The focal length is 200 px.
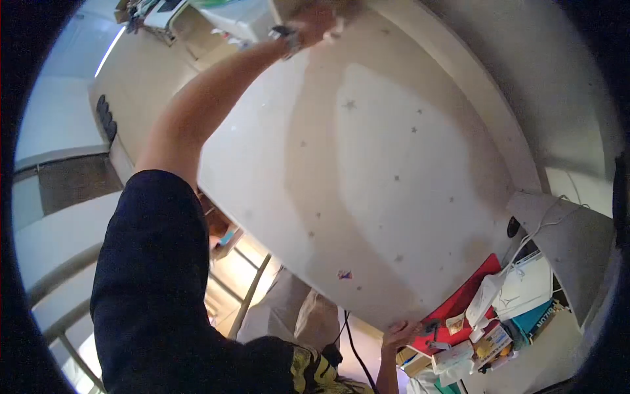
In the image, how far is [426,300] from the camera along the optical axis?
454 millimetres

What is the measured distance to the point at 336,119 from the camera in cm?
35.4

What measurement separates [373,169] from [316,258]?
219mm

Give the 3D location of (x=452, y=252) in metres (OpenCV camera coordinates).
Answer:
(0.331, 0.124, 0.428)

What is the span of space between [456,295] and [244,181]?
0.635 metres

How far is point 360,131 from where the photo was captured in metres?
0.359

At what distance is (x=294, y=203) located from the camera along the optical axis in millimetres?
395

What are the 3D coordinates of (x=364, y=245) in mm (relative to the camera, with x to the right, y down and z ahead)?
(89, 87, 419)

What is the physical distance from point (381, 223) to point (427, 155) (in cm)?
17.2

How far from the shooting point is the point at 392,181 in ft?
1.253

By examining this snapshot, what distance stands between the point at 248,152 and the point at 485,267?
0.695 m

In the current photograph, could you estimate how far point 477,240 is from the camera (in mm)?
415

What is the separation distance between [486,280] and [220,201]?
0.719 meters

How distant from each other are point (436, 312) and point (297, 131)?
60.4 centimetres

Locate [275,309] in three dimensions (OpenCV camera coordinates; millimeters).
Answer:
(-151, 337, 573)

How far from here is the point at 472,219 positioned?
40.2cm

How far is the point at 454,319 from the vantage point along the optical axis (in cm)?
46.8

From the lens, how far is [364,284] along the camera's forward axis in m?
0.441
